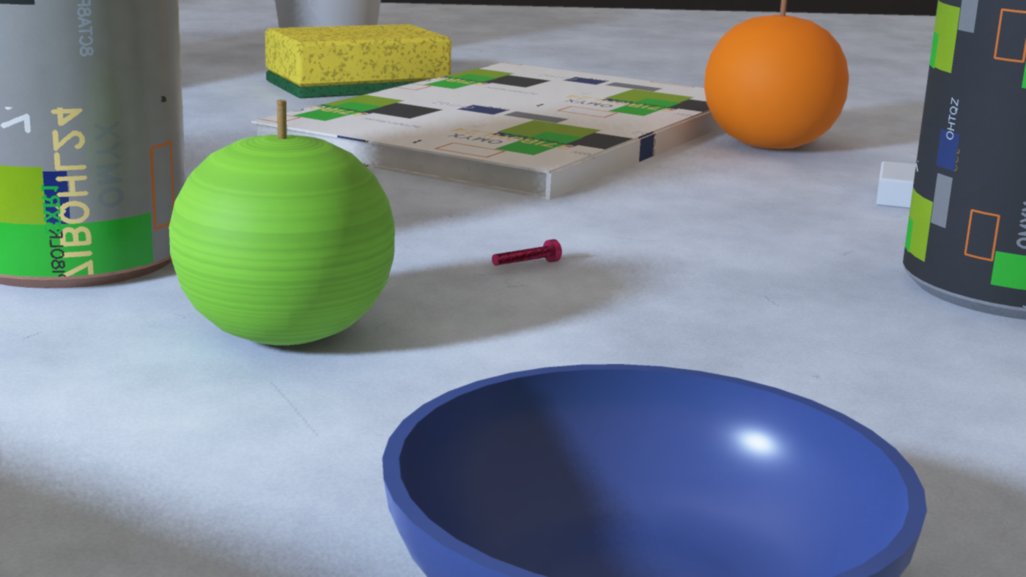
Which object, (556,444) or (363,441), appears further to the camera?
(363,441)

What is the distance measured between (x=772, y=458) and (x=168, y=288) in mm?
212

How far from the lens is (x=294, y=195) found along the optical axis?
0.340m

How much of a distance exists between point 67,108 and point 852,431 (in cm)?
24.6

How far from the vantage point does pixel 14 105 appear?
38.5cm

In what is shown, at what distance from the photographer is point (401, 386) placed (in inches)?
13.54

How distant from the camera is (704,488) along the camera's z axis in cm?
27.6

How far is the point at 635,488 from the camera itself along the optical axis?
0.279 metres

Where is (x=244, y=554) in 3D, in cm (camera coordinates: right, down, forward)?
(-5.2, 5.2, 26.2)

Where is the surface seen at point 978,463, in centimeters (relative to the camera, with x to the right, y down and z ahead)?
(10.9, 4.1, 31.4)

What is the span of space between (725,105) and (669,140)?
3.0 centimetres

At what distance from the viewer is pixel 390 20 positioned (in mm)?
1021

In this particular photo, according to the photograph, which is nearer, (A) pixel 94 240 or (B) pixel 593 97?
(A) pixel 94 240

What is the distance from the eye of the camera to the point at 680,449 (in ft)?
0.924

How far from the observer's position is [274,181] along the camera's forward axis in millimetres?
341

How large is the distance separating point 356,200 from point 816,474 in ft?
0.472

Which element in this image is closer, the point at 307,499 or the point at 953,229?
the point at 307,499
